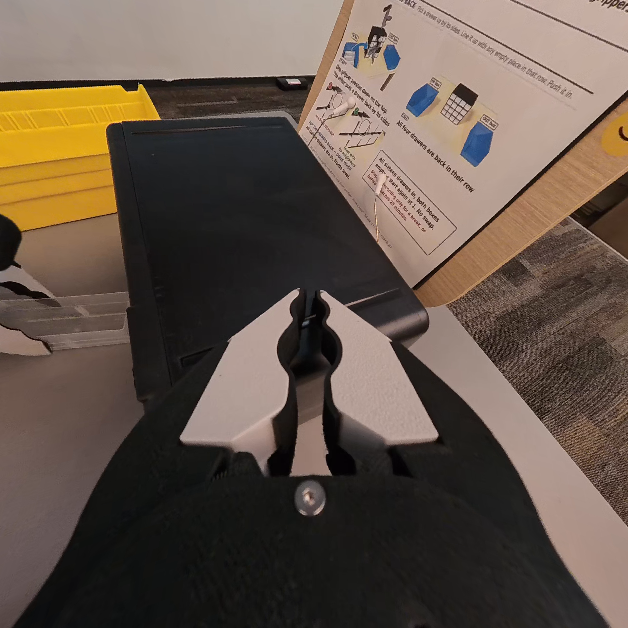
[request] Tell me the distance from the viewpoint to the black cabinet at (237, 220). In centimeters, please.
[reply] 18.1 centimeters
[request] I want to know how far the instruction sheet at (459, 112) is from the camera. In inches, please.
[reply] 8.6 inches
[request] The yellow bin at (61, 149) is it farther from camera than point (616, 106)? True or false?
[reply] True
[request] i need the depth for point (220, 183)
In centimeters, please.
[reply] 19.9 centimeters
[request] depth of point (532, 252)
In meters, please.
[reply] 1.706 meters
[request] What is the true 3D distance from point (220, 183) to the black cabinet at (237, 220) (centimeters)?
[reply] 4.3 centimeters
